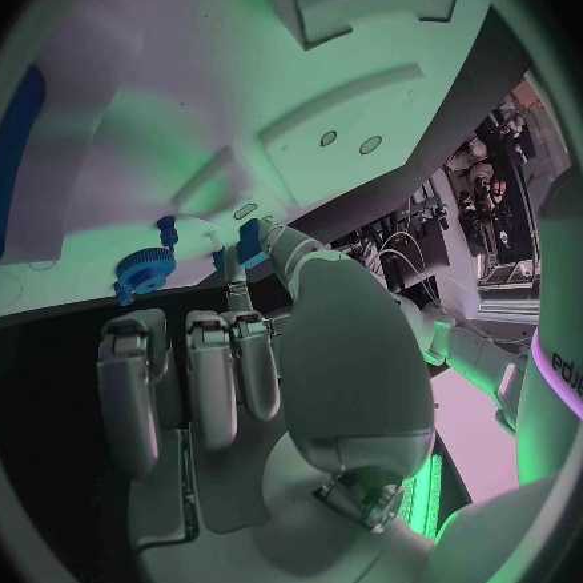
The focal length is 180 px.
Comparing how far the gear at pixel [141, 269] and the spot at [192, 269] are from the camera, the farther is the spot at [192, 269].
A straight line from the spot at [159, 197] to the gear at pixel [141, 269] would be 73 millimeters long.
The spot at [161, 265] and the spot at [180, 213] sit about 58 millimeters from each other.
